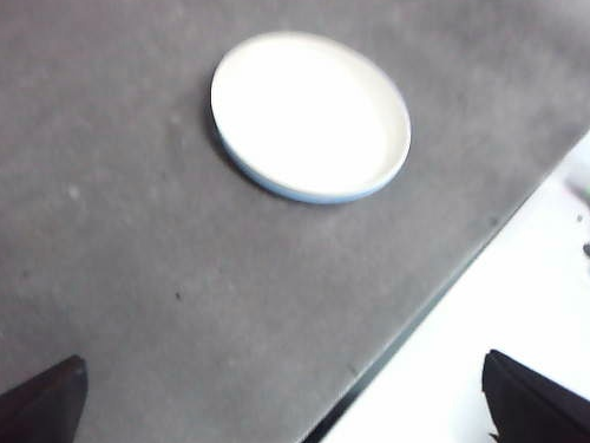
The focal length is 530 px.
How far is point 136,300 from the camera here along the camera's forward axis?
0.443 meters

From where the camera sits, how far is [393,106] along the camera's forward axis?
57.0 centimetres

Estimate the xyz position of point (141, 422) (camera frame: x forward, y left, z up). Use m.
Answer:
(0.398, 0.116, -0.151)

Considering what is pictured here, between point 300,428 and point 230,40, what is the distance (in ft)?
1.380

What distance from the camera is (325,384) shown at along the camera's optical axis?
43.6 centimetres

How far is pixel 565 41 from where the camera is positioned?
0.706 meters

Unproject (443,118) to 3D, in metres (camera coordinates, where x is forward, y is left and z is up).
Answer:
(0.607, -0.165, 0.115)

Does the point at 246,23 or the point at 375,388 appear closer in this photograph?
the point at 375,388

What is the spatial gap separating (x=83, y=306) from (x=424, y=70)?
1.497ft

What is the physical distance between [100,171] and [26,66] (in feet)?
0.488

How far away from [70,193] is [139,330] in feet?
0.478

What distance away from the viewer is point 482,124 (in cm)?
61.2

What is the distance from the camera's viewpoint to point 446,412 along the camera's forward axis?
44.1cm

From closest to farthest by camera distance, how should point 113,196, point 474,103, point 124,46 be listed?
point 113,196
point 124,46
point 474,103

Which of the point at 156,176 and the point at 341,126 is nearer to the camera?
the point at 156,176

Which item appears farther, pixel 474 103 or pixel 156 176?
pixel 474 103

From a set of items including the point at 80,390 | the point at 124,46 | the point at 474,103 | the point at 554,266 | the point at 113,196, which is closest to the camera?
the point at 80,390

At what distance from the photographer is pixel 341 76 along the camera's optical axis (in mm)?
591

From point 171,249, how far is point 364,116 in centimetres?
24.9

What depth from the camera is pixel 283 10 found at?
64.9 centimetres

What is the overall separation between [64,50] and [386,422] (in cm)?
48.0

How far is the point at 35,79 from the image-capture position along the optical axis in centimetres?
53.7

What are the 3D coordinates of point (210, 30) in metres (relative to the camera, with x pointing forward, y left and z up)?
(0.612, 0.095, 0.215)
